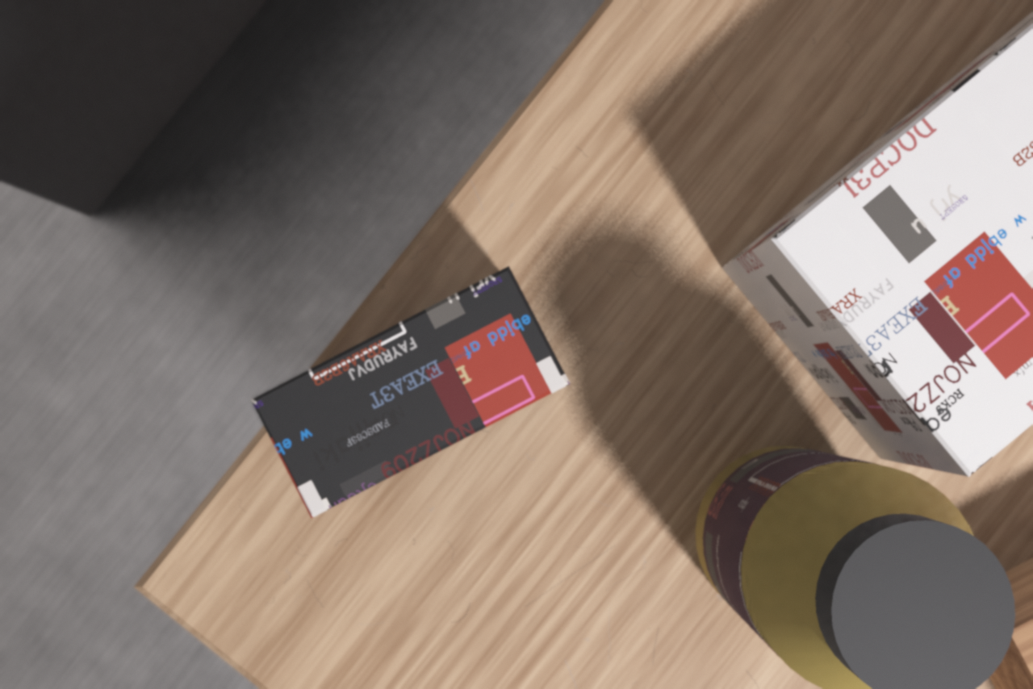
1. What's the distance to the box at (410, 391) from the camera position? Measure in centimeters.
30.3 centimeters
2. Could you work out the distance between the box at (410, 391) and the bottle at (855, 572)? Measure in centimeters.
10.6 centimeters
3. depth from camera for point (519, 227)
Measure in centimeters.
36.2 centimeters
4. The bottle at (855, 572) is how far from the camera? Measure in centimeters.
23.6 centimeters
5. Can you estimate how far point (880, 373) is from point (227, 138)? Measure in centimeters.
94.5 centimeters
